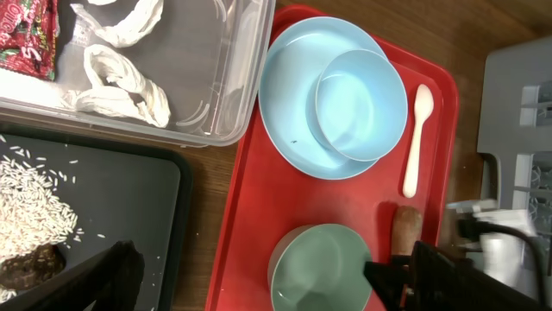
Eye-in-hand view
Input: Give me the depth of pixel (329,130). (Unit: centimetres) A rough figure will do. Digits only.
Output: 33
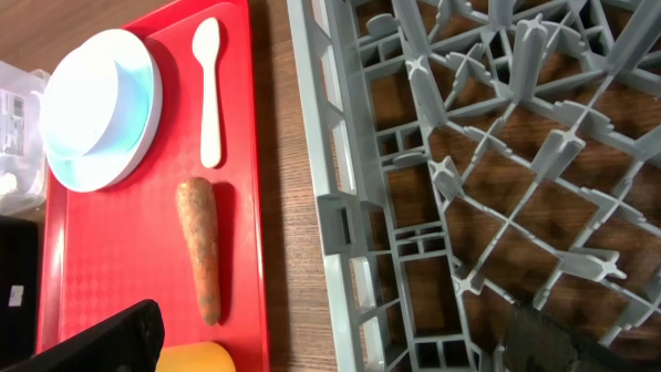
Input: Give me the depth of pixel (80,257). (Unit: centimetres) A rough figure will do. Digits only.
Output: 40
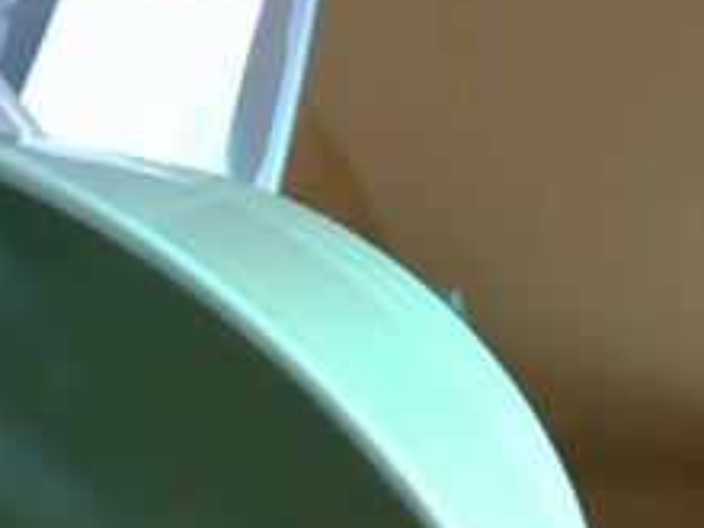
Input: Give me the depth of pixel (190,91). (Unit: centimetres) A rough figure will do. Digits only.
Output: 32
